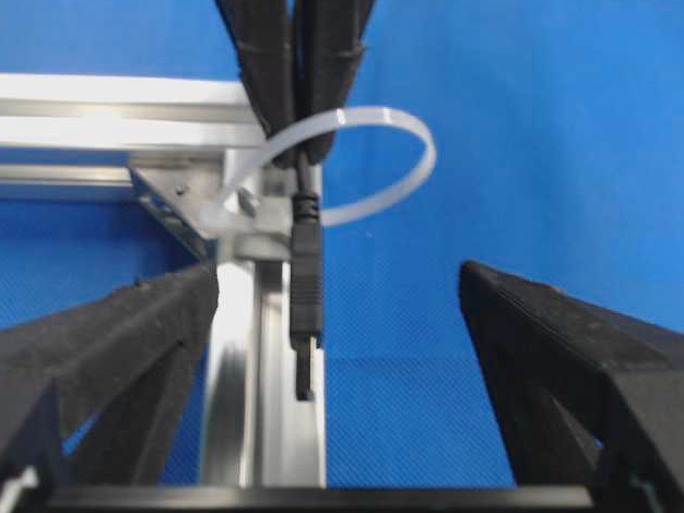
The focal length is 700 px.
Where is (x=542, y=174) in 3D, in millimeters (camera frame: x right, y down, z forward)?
(71, -29, 248)

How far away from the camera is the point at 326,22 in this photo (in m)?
0.16

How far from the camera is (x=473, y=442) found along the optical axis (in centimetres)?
19.3

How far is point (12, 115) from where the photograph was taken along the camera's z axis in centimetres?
20.6

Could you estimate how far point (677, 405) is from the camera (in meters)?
0.08

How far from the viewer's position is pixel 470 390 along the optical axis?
0.20 m

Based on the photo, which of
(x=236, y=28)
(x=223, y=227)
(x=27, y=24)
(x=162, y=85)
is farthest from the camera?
(x=27, y=24)

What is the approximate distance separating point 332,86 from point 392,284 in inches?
2.89

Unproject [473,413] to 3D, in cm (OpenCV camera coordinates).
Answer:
(3.7, 4.4, 19.8)

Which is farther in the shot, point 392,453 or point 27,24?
point 27,24

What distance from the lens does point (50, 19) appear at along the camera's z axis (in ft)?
0.88

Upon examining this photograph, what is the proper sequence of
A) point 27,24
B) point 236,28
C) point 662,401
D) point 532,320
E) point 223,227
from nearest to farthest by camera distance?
point 662,401, point 532,320, point 236,28, point 223,227, point 27,24

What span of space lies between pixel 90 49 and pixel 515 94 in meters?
0.16

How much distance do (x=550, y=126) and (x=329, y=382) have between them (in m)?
0.13

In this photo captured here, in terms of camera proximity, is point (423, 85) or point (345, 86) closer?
point (345, 86)

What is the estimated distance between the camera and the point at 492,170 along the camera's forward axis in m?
0.25

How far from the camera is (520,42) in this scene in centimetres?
28.5

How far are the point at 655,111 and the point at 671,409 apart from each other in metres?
0.22

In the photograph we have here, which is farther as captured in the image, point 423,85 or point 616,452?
point 423,85

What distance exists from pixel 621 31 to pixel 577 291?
136mm

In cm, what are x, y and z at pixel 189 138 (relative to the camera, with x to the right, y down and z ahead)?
(-4.5, -3.5, 20.6)

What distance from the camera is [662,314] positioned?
0.726 feet

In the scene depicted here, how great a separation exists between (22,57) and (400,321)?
0.17 m
